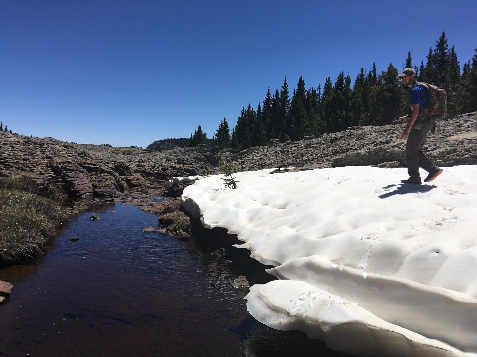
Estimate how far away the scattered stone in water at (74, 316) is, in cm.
554.9
